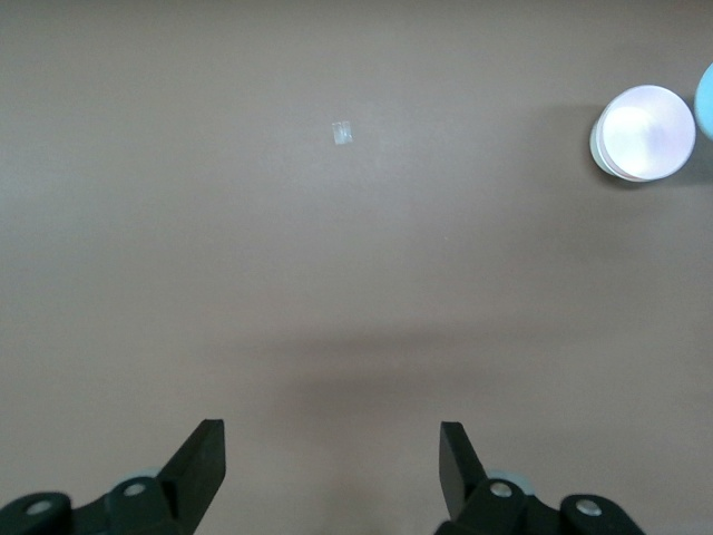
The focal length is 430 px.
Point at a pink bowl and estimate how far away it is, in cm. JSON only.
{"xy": [646, 130], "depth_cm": 57.3}
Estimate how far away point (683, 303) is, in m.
0.618
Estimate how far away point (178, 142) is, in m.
0.623
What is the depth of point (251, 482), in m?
0.680
